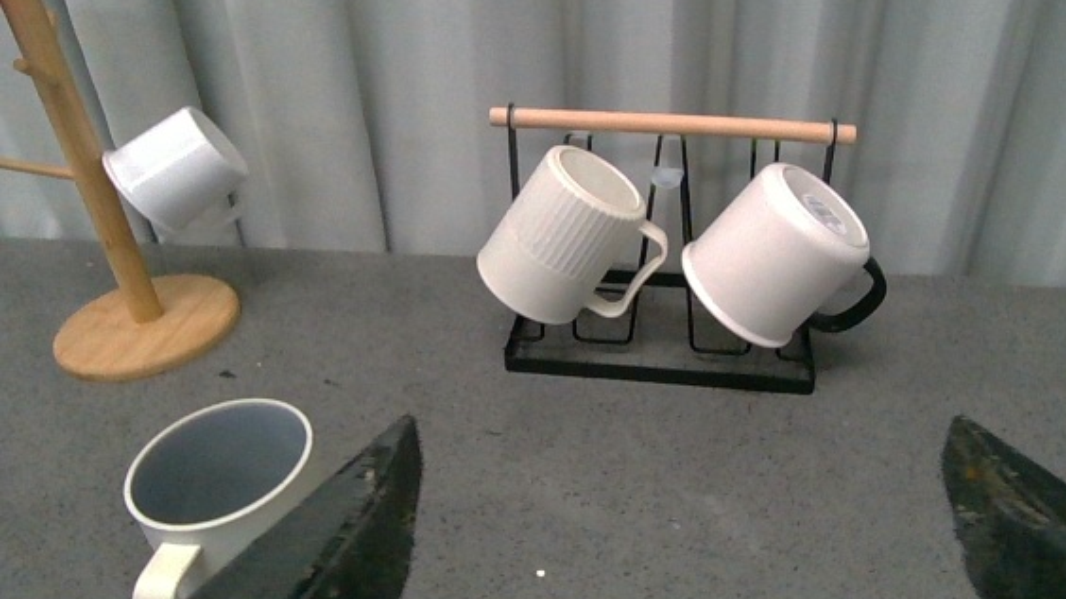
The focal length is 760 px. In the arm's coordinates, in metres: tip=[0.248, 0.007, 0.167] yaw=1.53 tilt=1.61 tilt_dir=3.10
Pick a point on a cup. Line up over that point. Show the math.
Cup: pixel (577, 214)
Spot straight below the gripper: below the image
Offset right in the image ≈ -0.031 m
Offset up in the image ≈ 0.350 m
Image right, in the arm's axes = (cos(yaw), sin(yaw)) = (cos(1.53), sin(1.53)) = (0.041, 0.999)
Image up, in the arm's axes = (-sin(yaw), cos(yaw)) = (-0.999, 0.041)
Move = offset right × image right + offset up × image up = -0.031 × (0.041, 0.999) + 0.350 × (-0.999, 0.041) = (-0.351, -0.017) m
New position = tip + move = (0.248, 0.007) + (-0.351, -0.017) = (-0.103, -0.010) m
Length of the move = √((-0.351)² + (-0.017)²) = 0.351 m
Lined up before moving (within 0.02 m)? 0.351 ≥ 0.02, so no
